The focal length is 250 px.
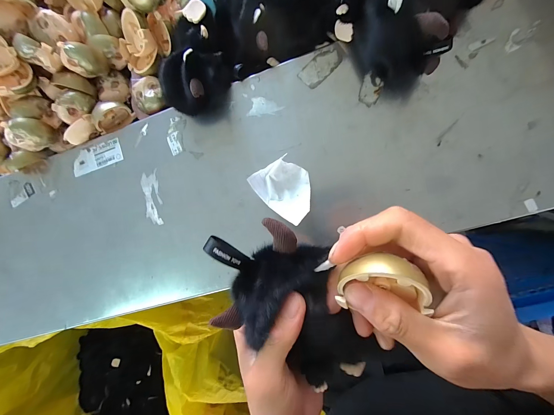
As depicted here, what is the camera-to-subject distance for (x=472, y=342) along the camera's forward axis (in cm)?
13.1

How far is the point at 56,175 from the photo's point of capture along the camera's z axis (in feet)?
1.157

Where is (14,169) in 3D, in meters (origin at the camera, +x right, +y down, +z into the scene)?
(-0.372, -0.053, 0.354)

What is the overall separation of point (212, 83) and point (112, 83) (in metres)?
0.165

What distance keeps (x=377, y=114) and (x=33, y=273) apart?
1.674 ft

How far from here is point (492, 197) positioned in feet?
0.851

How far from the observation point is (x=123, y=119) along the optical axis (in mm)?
353

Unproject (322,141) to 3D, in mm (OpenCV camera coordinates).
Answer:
(52, -76, 287)

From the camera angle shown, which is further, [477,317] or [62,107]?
[62,107]

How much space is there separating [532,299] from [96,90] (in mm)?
820

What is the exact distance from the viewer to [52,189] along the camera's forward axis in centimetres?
35.2

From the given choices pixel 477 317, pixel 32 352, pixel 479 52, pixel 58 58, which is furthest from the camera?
pixel 32 352

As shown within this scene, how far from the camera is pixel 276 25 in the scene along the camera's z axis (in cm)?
28.1

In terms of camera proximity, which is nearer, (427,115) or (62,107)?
(427,115)

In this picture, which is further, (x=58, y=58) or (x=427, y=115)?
(x=58, y=58)

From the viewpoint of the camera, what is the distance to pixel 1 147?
328mm

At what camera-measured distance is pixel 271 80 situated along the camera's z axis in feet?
0.969

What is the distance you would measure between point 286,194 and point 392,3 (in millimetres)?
200

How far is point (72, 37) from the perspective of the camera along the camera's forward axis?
314mm

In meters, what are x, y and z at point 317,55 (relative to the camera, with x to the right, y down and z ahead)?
(0.046, -0.173, 0.284)

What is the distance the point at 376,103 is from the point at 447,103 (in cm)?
7.0

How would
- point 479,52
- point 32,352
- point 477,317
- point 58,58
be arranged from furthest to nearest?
point 32,352
point 58,58
point 479,52
point 477,317

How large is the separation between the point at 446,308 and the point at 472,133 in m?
0.212
